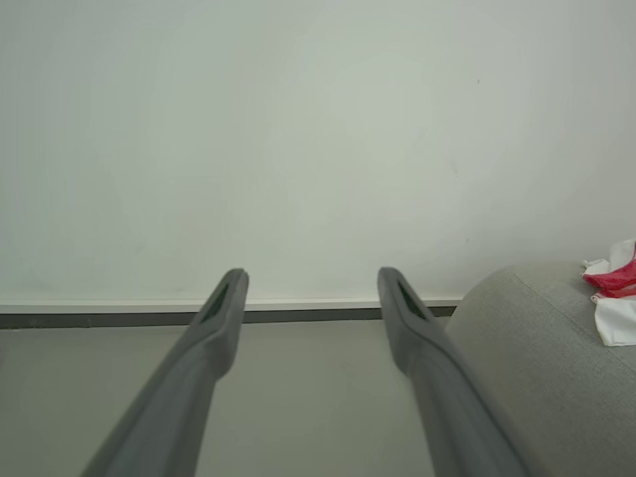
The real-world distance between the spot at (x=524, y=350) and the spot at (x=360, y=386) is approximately 13.0 inches.
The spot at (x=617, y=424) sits 14.7 inches from the camera.
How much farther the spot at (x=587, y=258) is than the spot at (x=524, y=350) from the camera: 20.2 inches.
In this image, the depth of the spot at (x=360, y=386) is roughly 26.8 inches.
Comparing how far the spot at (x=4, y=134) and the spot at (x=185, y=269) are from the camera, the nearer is the spot at (x=4, y=134).
